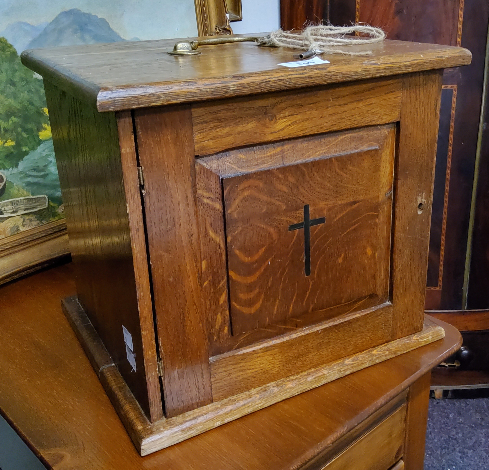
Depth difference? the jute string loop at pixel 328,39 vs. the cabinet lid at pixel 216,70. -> From the viewpoint, the jute string loop at pixel 328,39 is farther than the cabinet lid at pixel 216,70 by approximately 11.4 cm.
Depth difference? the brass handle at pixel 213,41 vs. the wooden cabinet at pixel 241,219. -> From the viewpoint, the brass handle at pixel 213,41 is farther than the wooden cabinet at pixel 241,219 by approximately 15.6 cm.
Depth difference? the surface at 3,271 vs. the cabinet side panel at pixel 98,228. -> From the viewpoint, the surface at 3,271 is farther than the cabinet side panel at pixel 98,228 by approximately 25.9 cm.
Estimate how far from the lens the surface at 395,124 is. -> The surface at 395,124 sits 82.3 cm from the camera.
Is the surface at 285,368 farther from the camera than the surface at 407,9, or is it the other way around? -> When the surface at 285,368 and the surface at 407,9 are compared by camera distance, the farther is the surface at 407,9.
